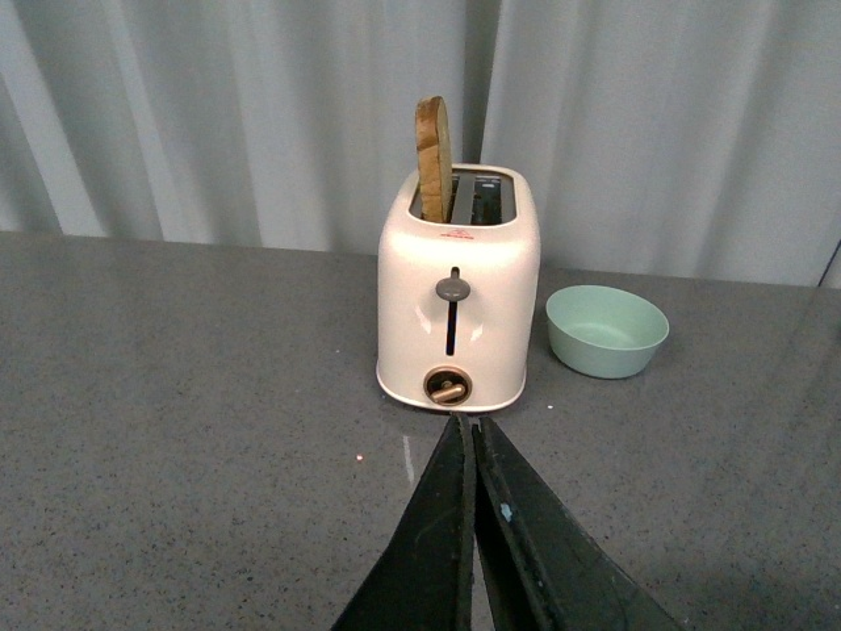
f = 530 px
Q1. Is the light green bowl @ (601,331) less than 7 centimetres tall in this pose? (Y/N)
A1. Y

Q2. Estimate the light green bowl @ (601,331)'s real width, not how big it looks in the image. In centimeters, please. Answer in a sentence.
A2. I'd estimate 11.4 centimetres.

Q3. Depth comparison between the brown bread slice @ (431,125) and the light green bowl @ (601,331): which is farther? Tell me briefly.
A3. The light green bowl.

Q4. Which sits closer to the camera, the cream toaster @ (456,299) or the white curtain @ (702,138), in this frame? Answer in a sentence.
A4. The cream toaster sits closer.

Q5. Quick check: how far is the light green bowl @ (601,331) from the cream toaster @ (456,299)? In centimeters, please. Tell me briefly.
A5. Somewhere around 28.2 centimetres.

